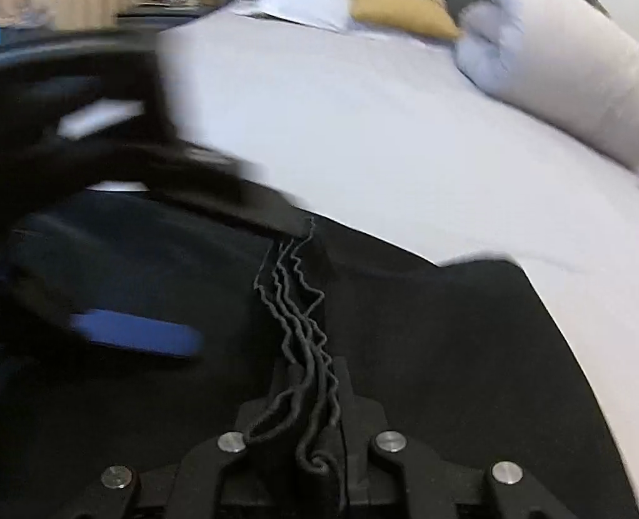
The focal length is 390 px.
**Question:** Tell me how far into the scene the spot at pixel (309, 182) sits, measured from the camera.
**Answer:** Roughly 352 millimetres.

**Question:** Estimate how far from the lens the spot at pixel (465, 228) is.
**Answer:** I'd say 349 millimetres.

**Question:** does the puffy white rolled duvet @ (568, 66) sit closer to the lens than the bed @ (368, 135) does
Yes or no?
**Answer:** no

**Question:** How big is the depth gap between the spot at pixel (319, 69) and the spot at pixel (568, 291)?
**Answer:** It's 359 millimetres deeper.

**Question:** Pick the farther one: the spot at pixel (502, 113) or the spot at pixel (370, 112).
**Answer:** The spot at pixel (502, 113), by depth.

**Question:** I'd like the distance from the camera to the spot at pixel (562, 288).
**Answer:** About 298 millimetres from the camera.

